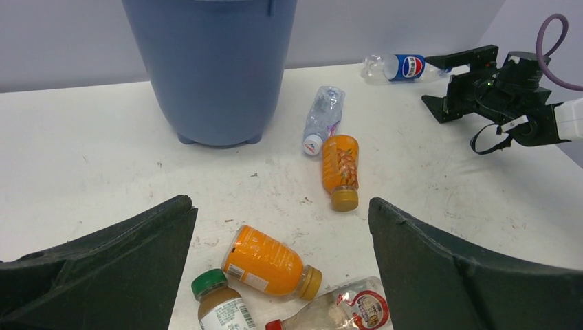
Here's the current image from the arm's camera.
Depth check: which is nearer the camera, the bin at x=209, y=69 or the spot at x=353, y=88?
The bin at x=209, y=69
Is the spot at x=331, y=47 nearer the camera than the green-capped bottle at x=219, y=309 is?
Nope
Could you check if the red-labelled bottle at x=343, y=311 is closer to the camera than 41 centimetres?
Yep
